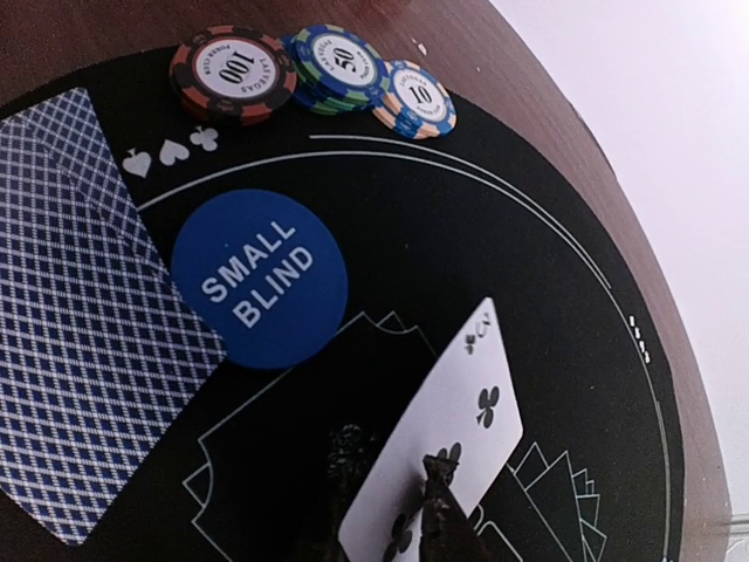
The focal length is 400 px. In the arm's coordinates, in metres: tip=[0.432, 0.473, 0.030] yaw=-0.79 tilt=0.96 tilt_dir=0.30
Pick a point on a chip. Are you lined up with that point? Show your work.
Chip: at (232, 73)
Spot straight below the gripper: (385, 490)
Offset right in the picture ≈ -0.056 m
Offset up in the picture ≈ 0.113 m
Picture right, in the arm's axes = (cos(yaw), sin(yaw)) = (cos(-0.79), sin(-0.79)) = (0.704, -0.710)
Picture up, in the arm's axes = (-sin(yaw), cos(yaw)) = (0.710, 0.704)
Move = offset right · picture right + offset up · picture up = -0.056 · (0.704, -0.710) + 0.113 · (0.710, 0.704) = (0.041, 0.119) m
New position = tip + move = (0.432, 0.473) + (0.041, 0.119) = (0.473, 0.592) m
Distance to move = √(0.041² + 0.119²) = 0.126 m
Lined up (within 0.02 m)? 0.126 ≥ 0.02, so no
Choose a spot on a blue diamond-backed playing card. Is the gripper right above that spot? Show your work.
Blue diamond-backed playing card: at (105, 351)
Spot straight below the gripper: (385, 490)
Offset right in the picture ≈ -0.069 m
Offset up in the picture ≈ 0.028 m
Picture right, in the arm's axes = (cos(yaw), sin(yaw)) = (cos(-0.79), sin(-0.79)) = (0.704, -0.710)
Picture up, in the arm's axes = (-sin(yaw), cos(yaw)) = (0.710, 0.704)
Move = offset right · picture right + offset up · picture up = -0.069 · (0.704, -0.710) + 0.028 · (0.710, 0.704) = (-0.029, 0.069) m
New position = tip + move = (0.432, 0.473) + (-0.029, 0.069) = (0.403, 0.542) m
Distance to move = √((-0.029)² + 0.069²) = 0.075 m
Lined up (within 0.02 m)? 0.075 ≥ 0.02, so no
